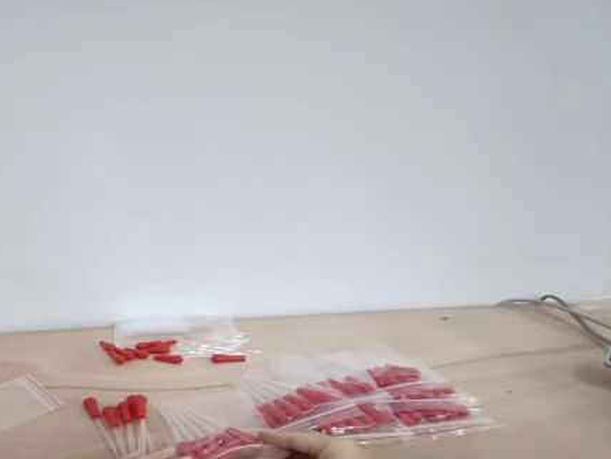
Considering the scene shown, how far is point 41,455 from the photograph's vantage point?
29.4 cm

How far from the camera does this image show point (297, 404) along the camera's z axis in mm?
416

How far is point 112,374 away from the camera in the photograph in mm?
470

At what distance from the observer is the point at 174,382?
18.16 inches

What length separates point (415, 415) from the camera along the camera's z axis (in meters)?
0.438

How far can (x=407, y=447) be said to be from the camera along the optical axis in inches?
15.12

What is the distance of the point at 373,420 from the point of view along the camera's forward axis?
41.1 centimetres

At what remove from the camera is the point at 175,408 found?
0.398m
